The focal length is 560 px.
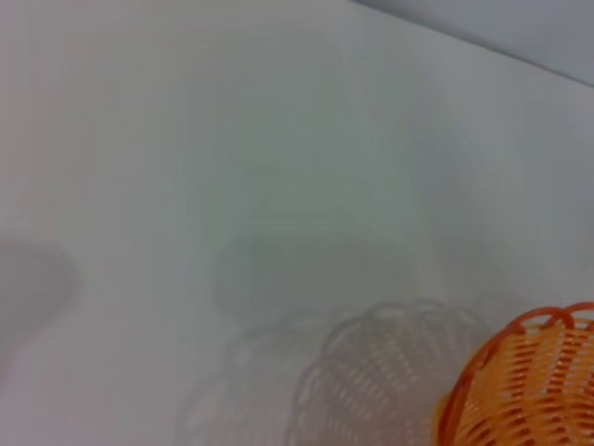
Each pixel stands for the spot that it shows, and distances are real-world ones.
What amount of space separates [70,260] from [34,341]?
3.6cm

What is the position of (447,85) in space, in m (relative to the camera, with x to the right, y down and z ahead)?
(0.117, -0.105, 0.424)

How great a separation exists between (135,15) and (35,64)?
0.225 ft

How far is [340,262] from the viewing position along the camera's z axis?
0.30 metres

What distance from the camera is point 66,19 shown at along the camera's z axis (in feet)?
0.95

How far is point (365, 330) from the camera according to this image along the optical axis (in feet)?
0.97

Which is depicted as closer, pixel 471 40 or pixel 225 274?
pixel 225 274

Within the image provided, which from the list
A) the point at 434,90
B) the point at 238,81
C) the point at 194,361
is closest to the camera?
the point at 194,361

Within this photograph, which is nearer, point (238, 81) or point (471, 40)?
point (238, 81)

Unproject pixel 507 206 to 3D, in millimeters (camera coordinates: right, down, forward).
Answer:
(153, -13, 404)

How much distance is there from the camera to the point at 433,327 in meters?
0.32

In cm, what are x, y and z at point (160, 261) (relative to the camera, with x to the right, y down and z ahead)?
(-6.0, 1.6, 25.8)

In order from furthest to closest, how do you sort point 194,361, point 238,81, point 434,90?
point 434,90 → point 238,81 → point 194,361

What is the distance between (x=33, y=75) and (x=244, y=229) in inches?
4.79

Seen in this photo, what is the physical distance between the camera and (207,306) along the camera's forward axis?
260 mm

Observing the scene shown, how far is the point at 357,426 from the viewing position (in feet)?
0.91

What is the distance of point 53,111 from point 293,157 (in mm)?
124

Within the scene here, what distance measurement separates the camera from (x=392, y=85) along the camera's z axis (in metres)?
0.39

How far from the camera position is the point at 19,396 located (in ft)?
0.70

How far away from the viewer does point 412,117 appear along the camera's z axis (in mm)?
384

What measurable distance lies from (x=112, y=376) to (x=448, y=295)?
0.20m

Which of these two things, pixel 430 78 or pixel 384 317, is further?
pixel 430 78

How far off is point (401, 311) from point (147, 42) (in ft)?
0.67
